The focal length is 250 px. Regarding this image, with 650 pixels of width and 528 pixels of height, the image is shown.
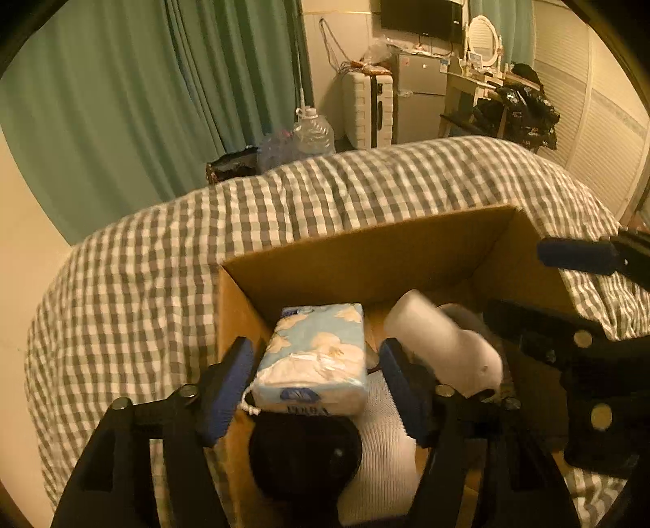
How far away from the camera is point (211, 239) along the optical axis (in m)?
0.234

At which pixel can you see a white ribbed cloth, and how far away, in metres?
(381,442), 0.121 metres

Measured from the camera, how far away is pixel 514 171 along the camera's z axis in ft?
0.716

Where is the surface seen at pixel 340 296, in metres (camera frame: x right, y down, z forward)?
(0.019, 0.014, 0.197)

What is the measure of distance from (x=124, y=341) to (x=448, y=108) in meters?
2.193

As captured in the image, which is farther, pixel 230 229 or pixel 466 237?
pixel 230 229

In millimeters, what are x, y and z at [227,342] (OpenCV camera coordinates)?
(-47, 34, 125)

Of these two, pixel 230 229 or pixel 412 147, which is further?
pixel 412 147

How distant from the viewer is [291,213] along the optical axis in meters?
0.256

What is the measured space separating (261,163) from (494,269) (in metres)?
1.666

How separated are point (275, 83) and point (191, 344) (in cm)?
205.5

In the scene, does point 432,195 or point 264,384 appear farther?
point 432,195

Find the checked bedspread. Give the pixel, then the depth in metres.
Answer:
[142,284], 0.206 metres

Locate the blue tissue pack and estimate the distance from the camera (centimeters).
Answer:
[317, 357], 11.3 centimeters

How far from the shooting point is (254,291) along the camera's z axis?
168mm

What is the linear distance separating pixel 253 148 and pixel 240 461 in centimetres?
216.0

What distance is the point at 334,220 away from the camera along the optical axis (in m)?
0.254

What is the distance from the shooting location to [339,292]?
19.0 cm

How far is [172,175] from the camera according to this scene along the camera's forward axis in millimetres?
1174

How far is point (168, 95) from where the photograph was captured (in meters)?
1.021
